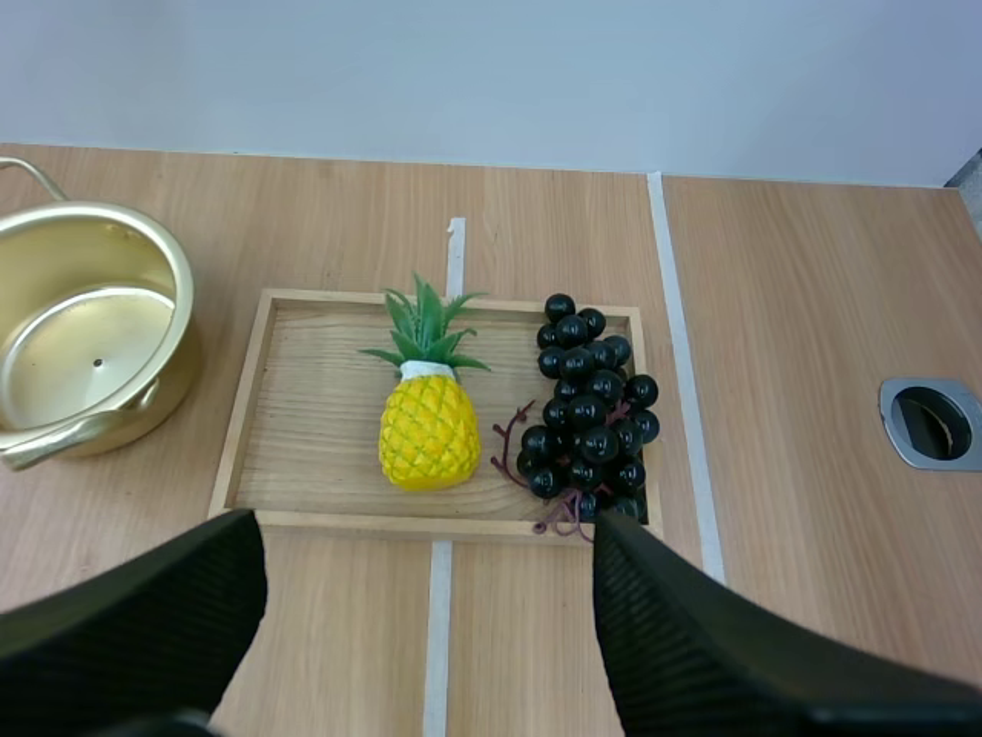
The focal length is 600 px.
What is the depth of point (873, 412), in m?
0.415
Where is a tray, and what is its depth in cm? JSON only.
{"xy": [298, 464], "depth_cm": 36.8}
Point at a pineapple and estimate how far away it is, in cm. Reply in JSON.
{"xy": [427, 441], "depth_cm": 31.8}
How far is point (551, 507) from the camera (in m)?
0.363
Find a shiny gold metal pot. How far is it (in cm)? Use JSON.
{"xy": [100, 356], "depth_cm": 39.4}
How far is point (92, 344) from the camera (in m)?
0.398
